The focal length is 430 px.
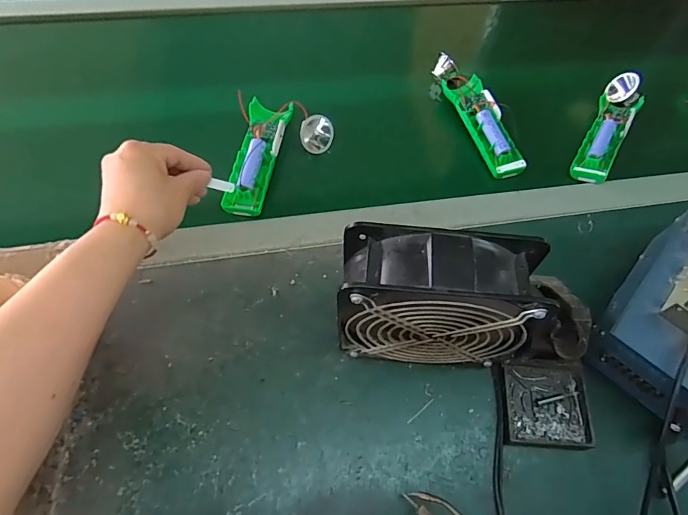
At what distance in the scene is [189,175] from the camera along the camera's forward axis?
0.398m

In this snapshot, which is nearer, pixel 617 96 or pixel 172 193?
pixel 172 193

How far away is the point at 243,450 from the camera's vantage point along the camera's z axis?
362mm

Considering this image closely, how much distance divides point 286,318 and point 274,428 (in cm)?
9.8

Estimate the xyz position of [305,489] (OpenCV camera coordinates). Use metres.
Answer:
(-0.030, 0.185, 0.347)

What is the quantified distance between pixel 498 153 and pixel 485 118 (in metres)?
0.045

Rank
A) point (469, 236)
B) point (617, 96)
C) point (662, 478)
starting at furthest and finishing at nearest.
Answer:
point (617, 96) → point (662, 478) → point (469, 236)

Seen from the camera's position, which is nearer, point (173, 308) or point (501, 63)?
point (173, 308)

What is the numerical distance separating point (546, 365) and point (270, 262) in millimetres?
282

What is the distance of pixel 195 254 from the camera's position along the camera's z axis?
1.472ft

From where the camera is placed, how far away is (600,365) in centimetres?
36.3

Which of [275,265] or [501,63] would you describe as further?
[501,63]

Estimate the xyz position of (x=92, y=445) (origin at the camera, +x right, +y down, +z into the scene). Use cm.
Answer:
(-20.0, 15.1, 36.3)

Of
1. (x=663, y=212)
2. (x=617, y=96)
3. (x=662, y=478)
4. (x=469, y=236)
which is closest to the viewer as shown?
(x=469, y=236)

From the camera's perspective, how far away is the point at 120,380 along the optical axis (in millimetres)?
389

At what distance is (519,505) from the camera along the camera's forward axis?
336 mm

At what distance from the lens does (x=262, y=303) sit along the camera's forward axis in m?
0.424

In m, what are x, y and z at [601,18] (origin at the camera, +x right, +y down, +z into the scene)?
(0.418, -0.388, 0.668)

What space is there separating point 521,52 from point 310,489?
68.3cm

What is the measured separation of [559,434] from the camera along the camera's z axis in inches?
13.86

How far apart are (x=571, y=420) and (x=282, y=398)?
252mm

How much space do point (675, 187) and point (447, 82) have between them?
287 millimetres

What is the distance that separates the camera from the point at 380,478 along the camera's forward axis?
13.78 inches
